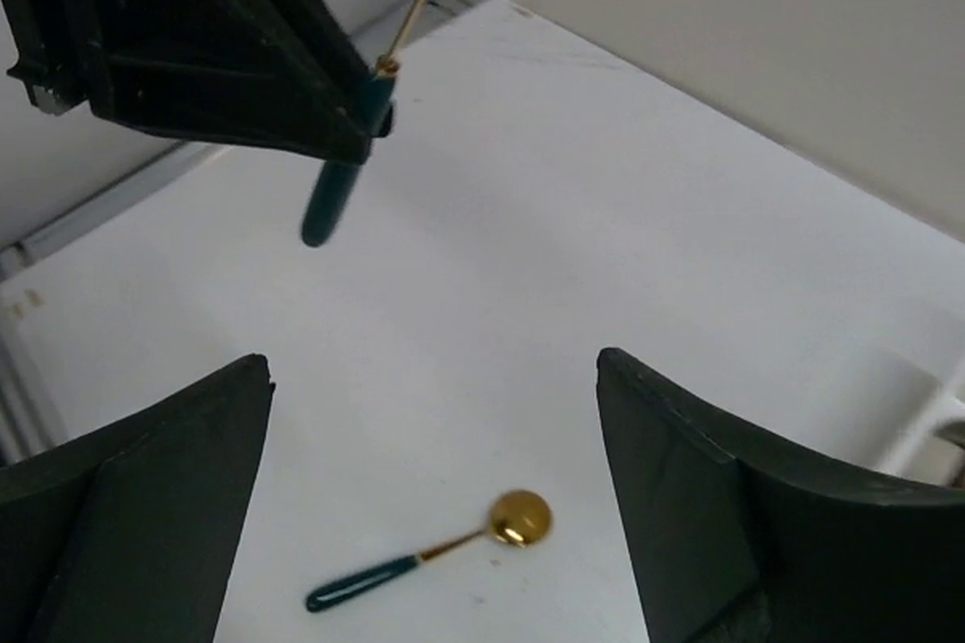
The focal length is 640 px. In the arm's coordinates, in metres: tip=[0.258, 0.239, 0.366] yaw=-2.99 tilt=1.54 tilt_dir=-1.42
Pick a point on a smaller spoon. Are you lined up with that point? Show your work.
Smaller spoon: pixel (521, 515)
Going straight down, the gripper lands at: (493, 631)
Gap right in the image ≈ 0.024 m
Gap up in the image ≈ 0.073 m
Image right, in the arm's axes = (cos(yaw), sin(yaw)) = (cos(-2.99), sin(-2.99)) = (-0.989, -0.151)
Image up, in the arm's axes = (-sin(yaw), cos(yaw)) = (0.151, -0.989)
Move = gap right * image right + gap up * image up = 0.024 * (-0.989, -0.151) + 0.073 * (0.151, -0.989) = (-0.013, -0.076) m
Goal = tip + move = (0.258, 0.239) + (-0.013, -0.076) = (0.245, 0.163) m
Length of the move = sqrt((-0.013)^2 + (-0.076)^2) = 0.077 m
Lined up (within 0.02 m)? 0.077 >= 0.02, so no
